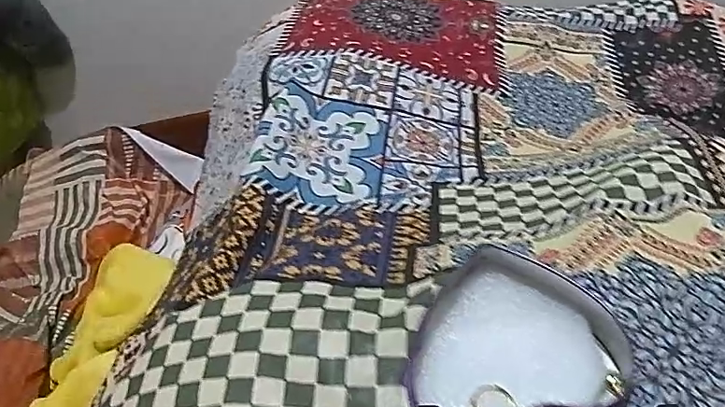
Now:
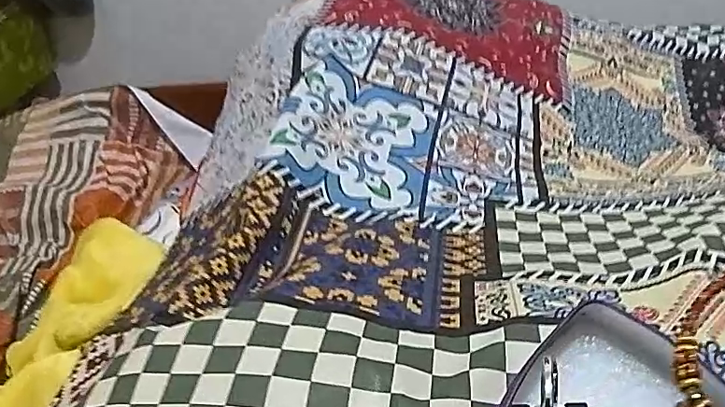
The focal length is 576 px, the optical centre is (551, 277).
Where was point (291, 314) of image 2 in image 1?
[275, 286]
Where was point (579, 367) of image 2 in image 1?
[485, 298]
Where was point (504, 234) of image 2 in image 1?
[445, 209]
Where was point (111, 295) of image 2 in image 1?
[135, 305]
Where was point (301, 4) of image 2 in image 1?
[263, 35]
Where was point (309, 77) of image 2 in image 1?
[276, 102]
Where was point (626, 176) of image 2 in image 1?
[556, 147]
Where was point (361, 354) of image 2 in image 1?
[327, 306]
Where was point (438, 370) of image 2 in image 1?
[384, 311]
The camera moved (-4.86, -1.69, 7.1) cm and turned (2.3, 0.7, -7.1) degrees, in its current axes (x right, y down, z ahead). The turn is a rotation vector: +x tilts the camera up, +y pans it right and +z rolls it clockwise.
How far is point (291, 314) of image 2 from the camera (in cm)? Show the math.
Same point in image 1: (275, 286)
Lens distortion: too large to triangulate
Depth ≈ 21.5 cm
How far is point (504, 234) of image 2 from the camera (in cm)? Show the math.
Same point in image 1: (445, 209)
Lens distortion: small
With the camera's turn undone = (445, 209) rotated by (-2.3, -0.7, 7.1) degrees = (446, 219)
Disparity in x = 446 − 504 = -58 px
Pixels from centre = 446 − 551 = -105 px
Depth = (focal length × move right − pixels from centre × move ahead) / disparity = (576 × (-4.86) − (-105) × 7.1) / (-58) = (-2799.36 − (-745.5)) / (-58) = -2053.86 / (-58) = 35.4 cm
